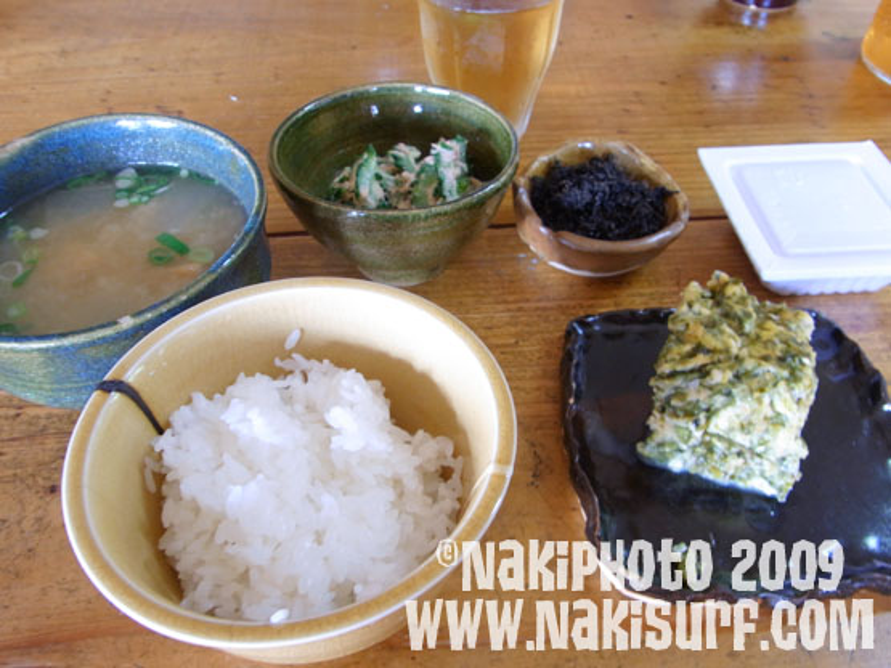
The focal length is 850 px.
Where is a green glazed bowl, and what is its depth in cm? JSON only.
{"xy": [386, 129], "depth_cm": 42.8}
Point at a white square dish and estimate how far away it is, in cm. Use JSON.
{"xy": [809, 212], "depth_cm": 42.5}
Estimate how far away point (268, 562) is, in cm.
29.8
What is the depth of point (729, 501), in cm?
33.1
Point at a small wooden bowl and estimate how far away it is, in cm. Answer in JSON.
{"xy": [585, 246], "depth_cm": 38.6}
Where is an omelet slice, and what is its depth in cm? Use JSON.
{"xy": [732, 389], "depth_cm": 33.0}
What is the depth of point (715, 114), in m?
0.53
